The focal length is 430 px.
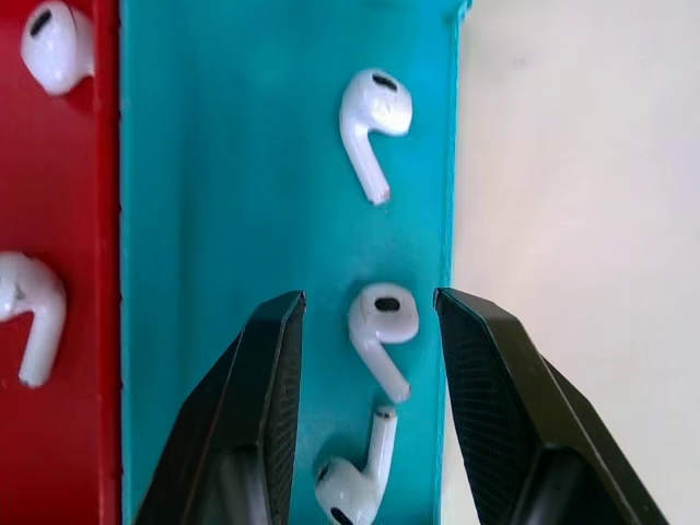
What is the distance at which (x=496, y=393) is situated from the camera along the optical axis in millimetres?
67

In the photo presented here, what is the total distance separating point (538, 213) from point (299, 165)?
0.079 metres

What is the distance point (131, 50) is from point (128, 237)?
0.039 metres

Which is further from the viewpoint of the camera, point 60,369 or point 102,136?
point 60,369

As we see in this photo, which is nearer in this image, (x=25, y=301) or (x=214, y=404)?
(x=214, y=404)

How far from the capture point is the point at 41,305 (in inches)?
4.42

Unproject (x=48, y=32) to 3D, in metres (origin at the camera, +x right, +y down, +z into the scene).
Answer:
(-0.070, -0.055, 0.102)

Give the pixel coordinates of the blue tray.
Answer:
(220, 164)

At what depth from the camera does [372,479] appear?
11.5 centimetres

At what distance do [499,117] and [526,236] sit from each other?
0.039 metres

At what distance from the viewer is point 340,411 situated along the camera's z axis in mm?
121

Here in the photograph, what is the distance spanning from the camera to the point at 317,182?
12.5 cm

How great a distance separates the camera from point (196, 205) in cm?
11.7

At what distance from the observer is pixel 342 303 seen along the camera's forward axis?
0.124 metres

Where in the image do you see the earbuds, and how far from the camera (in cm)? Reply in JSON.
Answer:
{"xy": [383, 325], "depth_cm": 11.5}

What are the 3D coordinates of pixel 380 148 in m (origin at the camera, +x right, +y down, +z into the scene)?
(0.011, -0.033, 0.126)

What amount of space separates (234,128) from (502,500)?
0.107 metres

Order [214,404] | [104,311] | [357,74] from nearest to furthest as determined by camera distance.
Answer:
[214,404], [104,311], [357,74]

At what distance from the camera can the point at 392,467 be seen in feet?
0.405
